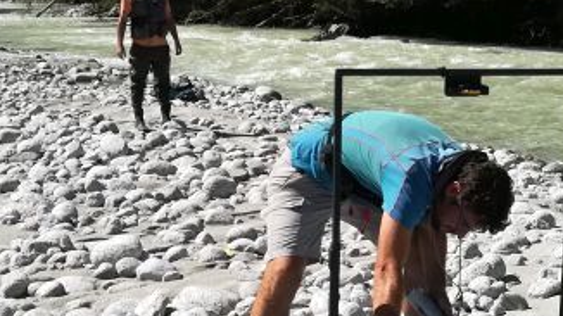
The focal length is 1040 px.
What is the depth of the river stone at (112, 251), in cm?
713.5
